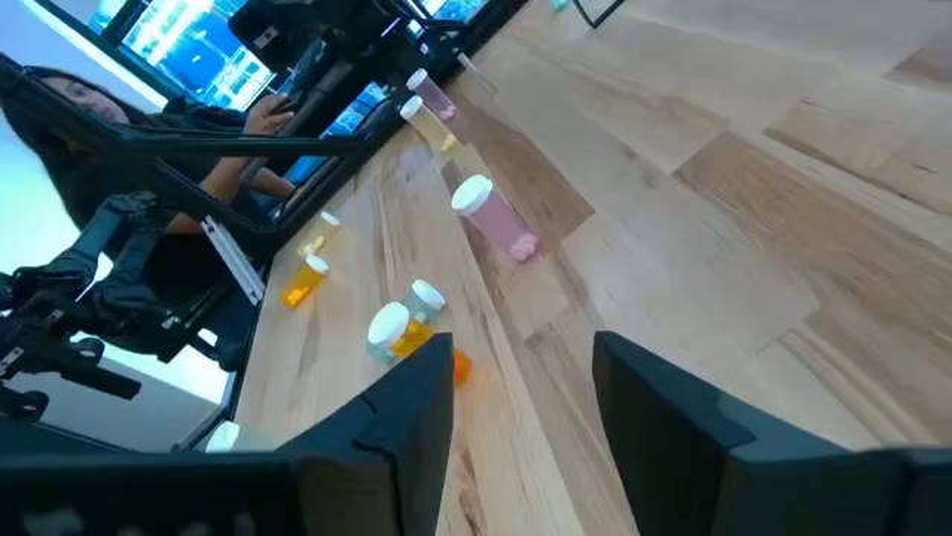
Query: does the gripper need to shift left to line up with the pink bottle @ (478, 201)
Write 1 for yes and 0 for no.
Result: 1
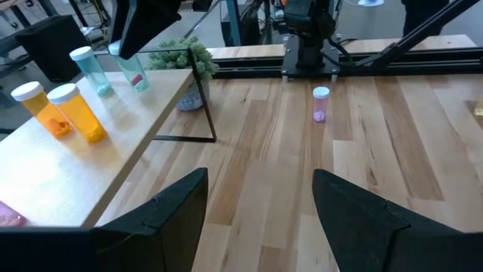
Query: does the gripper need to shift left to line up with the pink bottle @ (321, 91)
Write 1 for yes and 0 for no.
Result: 0
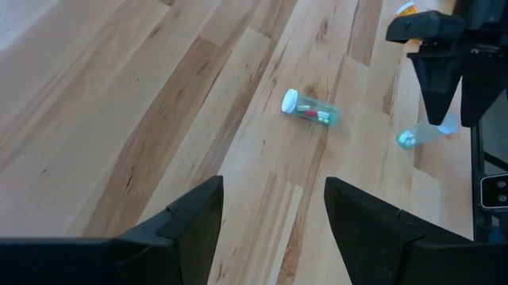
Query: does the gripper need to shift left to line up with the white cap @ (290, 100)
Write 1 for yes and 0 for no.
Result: 0
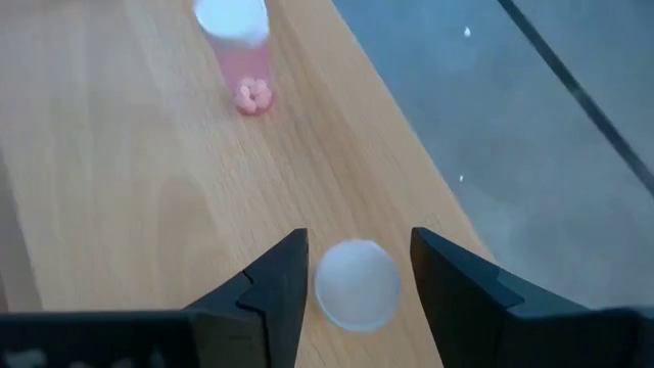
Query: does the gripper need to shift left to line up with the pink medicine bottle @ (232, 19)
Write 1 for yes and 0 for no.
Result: 1
